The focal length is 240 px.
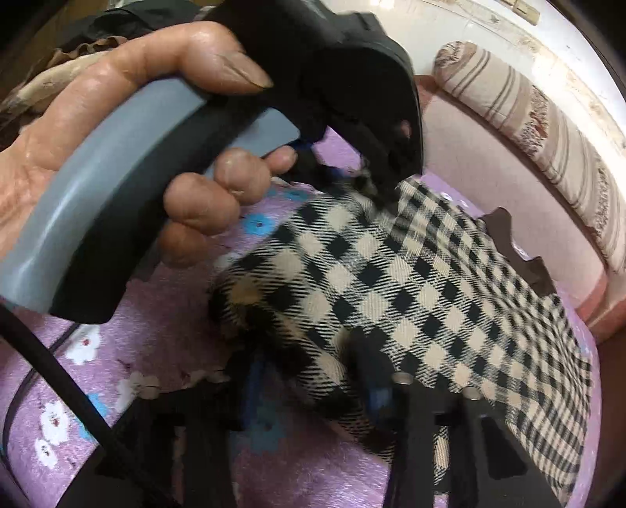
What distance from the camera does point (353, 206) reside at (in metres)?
0.151

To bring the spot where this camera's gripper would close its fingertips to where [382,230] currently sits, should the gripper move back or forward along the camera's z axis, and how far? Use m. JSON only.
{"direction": "forward", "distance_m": 0.023}

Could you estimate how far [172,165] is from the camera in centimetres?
5.2

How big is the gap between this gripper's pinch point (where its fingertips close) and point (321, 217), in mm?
69

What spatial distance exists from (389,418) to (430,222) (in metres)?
0.178

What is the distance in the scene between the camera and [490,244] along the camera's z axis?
0.221 metres

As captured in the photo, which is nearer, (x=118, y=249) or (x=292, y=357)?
(x=118, y=249)

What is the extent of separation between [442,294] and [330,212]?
9.0 cm

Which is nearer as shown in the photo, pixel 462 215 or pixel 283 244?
pixel 283 244

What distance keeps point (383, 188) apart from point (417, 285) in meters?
0.067

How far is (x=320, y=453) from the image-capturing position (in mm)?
88

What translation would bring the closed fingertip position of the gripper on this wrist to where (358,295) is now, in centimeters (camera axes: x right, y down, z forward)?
(2.7, -2.2, 0.3)

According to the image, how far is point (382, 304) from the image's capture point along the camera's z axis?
0.434ft

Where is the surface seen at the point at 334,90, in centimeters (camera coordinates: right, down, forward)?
(0.9, -6.4, 6.8)

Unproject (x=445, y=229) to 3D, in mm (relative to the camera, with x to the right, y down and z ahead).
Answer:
(128, -37, 197)

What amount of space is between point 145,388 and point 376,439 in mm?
104

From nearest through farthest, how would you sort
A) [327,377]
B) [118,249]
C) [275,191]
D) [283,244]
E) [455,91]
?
[118,249]
[327,377]
[283,244]
[275,191]
[455,91]

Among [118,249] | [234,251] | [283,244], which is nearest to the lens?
[118,249]

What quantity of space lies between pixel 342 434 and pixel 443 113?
54.7 centimetres

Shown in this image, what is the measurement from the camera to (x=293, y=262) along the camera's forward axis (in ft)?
0.391

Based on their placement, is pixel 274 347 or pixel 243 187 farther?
pixel 274 347

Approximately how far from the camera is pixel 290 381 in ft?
0.318

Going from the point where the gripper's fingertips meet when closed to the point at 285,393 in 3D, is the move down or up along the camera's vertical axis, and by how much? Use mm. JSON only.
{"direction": "down", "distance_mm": 22}

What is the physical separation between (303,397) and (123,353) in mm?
90

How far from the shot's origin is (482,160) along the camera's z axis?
0.357 metres

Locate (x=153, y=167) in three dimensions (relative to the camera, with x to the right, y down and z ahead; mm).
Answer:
(-39, -26, 48)

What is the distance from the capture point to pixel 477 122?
13.02 inches
